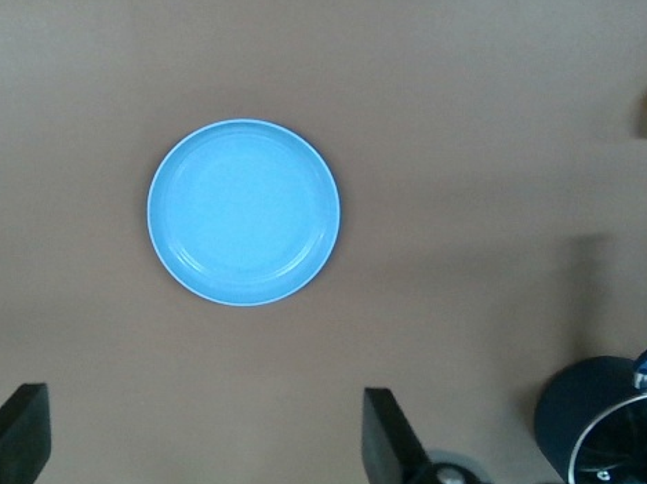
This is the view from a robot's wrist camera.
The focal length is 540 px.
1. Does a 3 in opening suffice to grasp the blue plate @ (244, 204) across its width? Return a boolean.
false
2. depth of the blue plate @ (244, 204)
~56.8 cm
